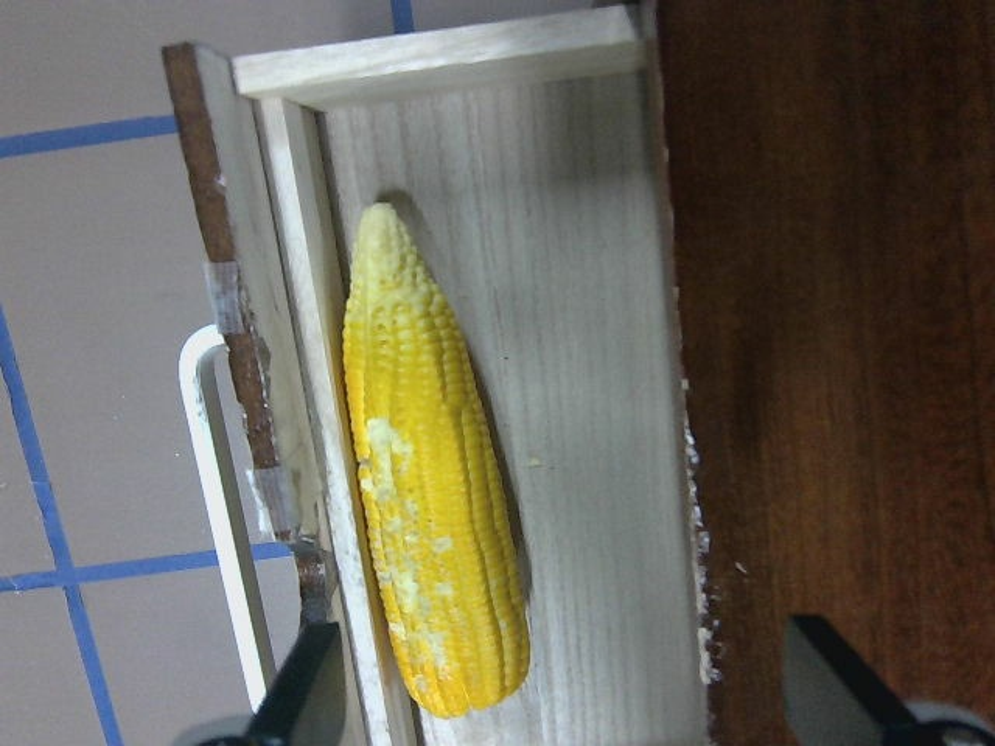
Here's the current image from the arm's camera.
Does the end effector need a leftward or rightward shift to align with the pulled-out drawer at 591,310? right
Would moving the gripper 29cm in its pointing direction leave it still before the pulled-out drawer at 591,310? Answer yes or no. no
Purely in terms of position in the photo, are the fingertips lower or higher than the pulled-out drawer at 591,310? lower
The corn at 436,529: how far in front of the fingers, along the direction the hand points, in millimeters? 96
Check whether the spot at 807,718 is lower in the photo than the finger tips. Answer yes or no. yes
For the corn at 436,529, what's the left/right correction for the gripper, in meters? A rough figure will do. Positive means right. -0.04
